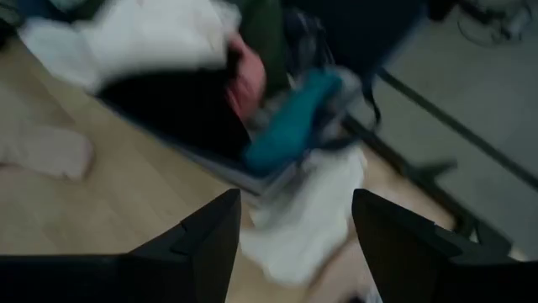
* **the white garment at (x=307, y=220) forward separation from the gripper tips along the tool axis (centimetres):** 21.5
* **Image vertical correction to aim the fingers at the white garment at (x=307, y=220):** down
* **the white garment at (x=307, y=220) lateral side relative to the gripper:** right
